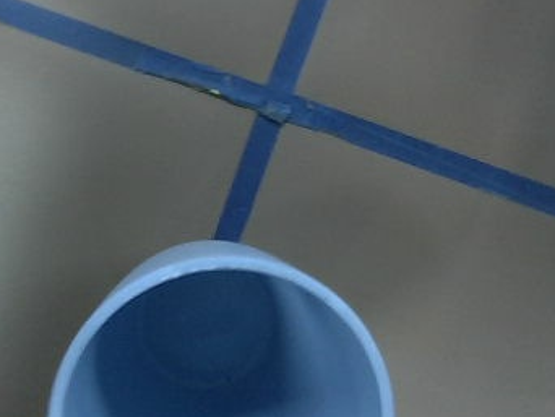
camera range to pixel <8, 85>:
26 centimetres
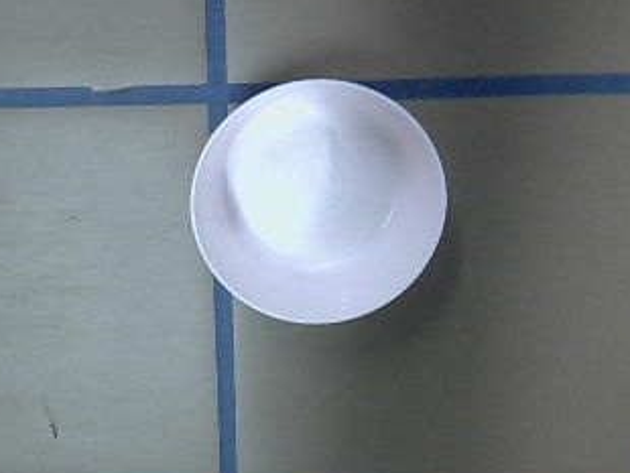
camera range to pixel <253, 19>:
47 centimetres
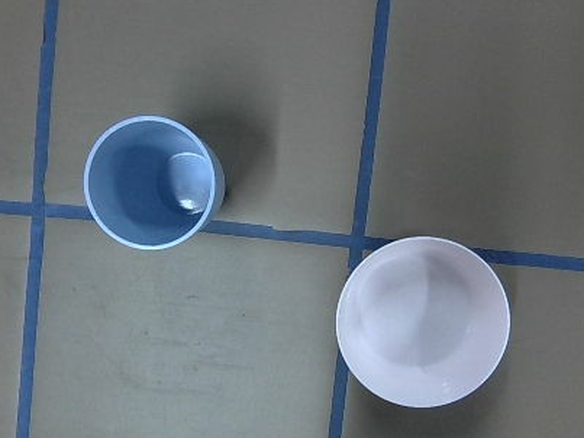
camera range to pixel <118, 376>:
52 centimetres
